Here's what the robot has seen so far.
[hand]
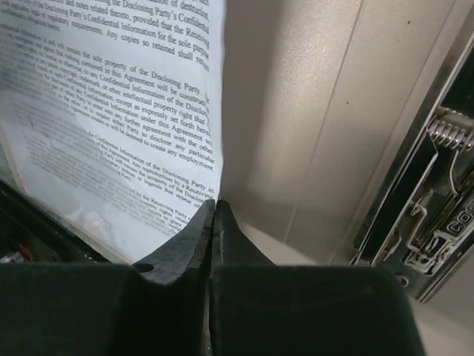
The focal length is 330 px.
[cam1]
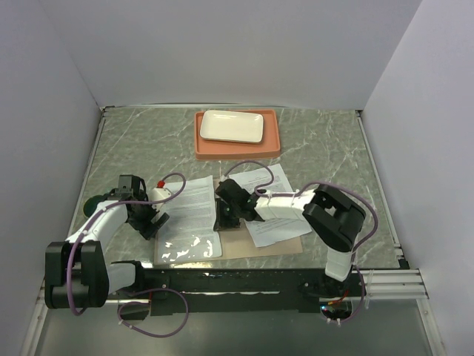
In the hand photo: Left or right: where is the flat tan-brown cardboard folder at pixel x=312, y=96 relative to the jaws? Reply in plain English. It's right for the flat tan-brown cardboard folder at pixel x=312, y=96.
